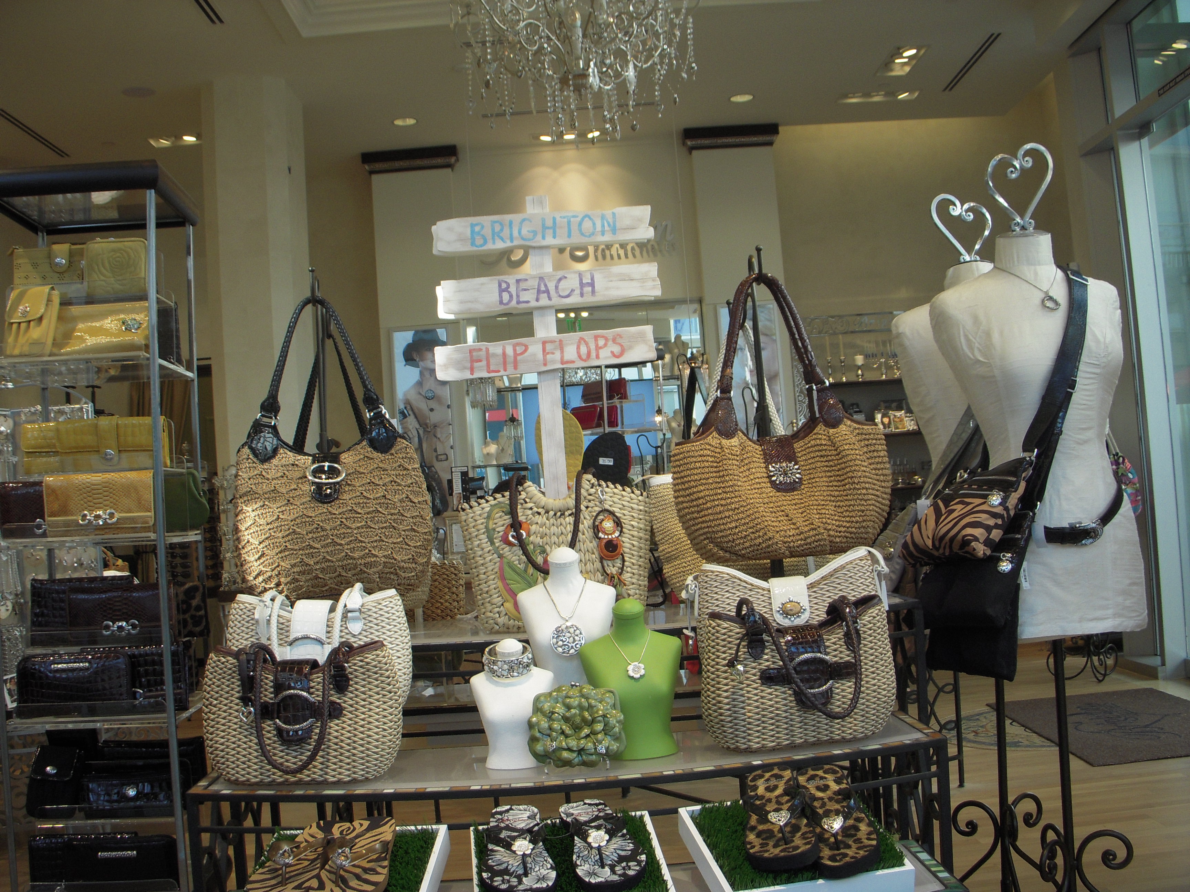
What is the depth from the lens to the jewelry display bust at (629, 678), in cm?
218.0
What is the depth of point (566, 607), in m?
2.230
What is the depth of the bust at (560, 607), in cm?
228.0
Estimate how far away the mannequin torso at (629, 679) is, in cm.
218.0
